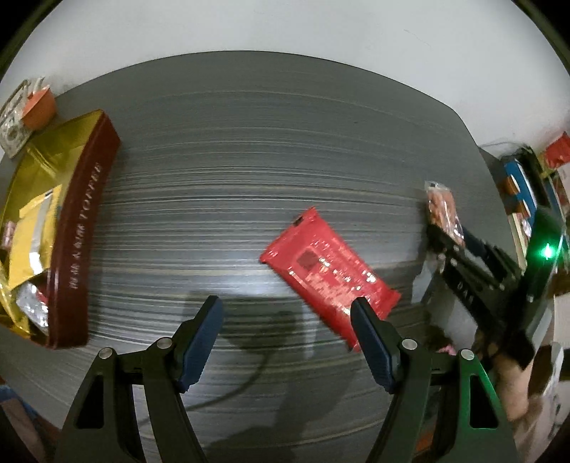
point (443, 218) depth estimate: 19.0 centimetres
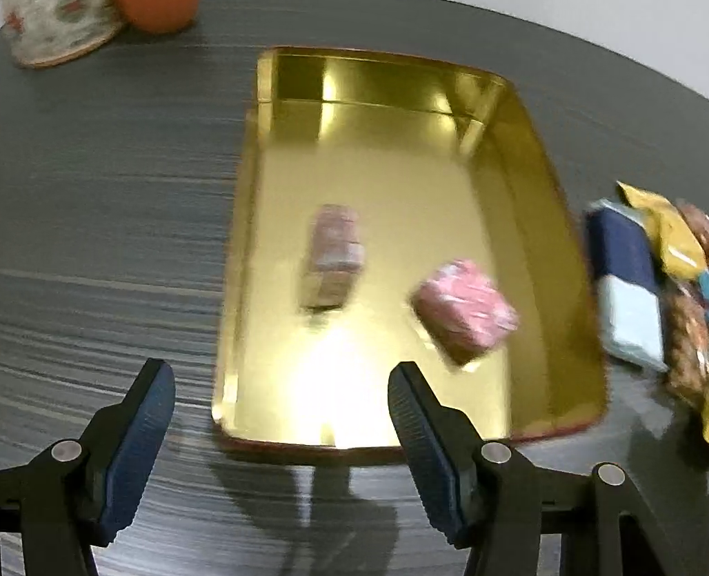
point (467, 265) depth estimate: 21.4 centimetres
